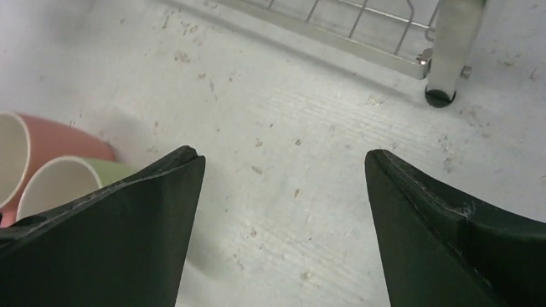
> Sideways, where's the pink mug compared to the fingertips in cm?
24.8 centimeters left
> How far in the gripper's pointing direction does the pink mug lie beyond the fingertips in cm?
10.6 centimeters
